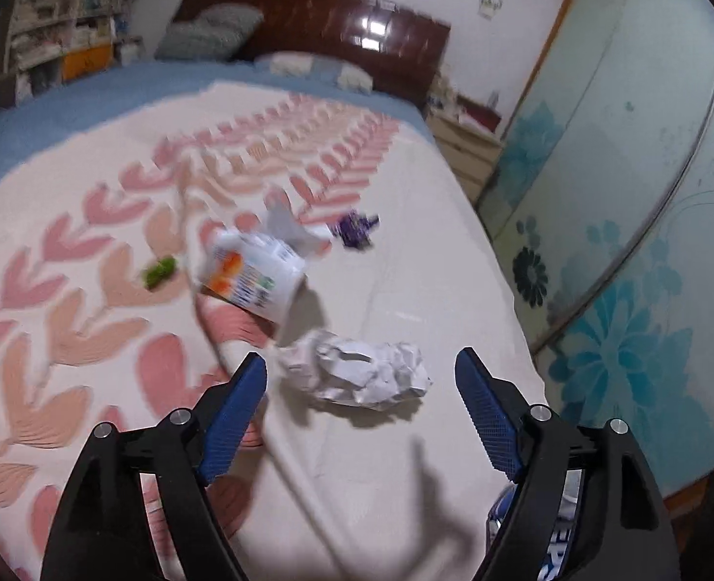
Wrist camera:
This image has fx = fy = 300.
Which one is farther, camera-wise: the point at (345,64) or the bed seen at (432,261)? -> The point at (345,64)
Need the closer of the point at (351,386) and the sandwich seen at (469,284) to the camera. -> This image doesn't seem to have a sandwich in it.
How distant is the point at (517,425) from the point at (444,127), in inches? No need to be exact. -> 67 inches
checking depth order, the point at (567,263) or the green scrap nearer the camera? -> The green scrap
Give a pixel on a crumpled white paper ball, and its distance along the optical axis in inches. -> (359,375), 6 inches
